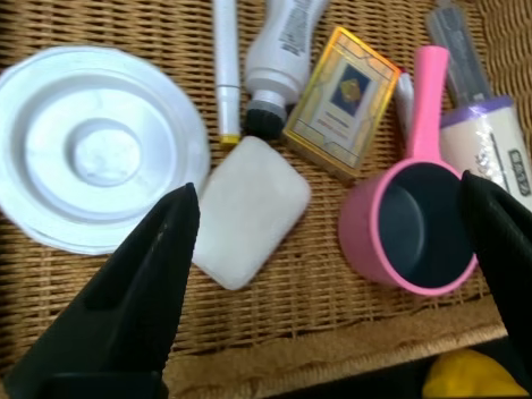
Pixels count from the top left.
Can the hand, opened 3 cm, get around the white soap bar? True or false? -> false
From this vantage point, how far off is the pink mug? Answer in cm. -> 28.7
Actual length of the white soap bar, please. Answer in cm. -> 8.4
